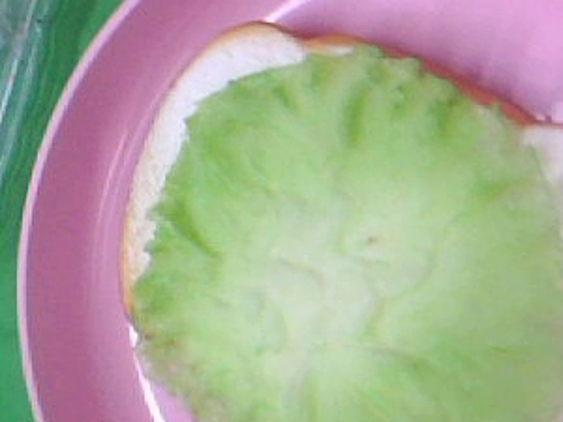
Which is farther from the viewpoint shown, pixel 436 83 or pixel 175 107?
pixel 175 107

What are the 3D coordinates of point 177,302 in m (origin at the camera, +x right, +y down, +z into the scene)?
(-0.028, 0.025, 0.251)

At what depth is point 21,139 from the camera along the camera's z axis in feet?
1.021

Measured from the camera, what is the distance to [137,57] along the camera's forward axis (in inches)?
10.41

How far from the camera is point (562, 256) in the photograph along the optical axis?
0.670 feet

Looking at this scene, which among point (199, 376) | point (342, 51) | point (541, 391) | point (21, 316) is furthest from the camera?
point (21, 316)

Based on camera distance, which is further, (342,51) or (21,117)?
(21,117)

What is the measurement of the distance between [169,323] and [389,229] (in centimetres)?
6.9

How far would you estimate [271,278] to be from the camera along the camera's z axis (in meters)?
0.236

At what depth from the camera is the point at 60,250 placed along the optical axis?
276 mm

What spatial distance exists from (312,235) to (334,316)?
0.020 meters

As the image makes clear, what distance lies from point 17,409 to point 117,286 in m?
0.069

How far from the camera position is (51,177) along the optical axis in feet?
0.883

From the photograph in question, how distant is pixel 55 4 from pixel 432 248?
156mm

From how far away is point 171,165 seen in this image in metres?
0.252

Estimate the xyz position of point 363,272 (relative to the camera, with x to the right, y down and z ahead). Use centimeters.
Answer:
(1.9, 1.5, 22.4)

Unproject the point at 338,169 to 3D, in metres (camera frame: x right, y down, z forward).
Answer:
(0.014, -0.010, 0.227)

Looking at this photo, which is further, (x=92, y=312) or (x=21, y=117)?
(x=21, y=117)

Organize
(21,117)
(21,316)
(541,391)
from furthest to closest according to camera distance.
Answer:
(21,117) → (21,316) → (541,391)

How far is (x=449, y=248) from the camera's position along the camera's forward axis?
0.214 m

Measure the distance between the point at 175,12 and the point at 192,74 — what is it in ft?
0.068

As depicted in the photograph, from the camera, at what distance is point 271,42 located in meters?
0.238

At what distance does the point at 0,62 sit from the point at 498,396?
198 mm
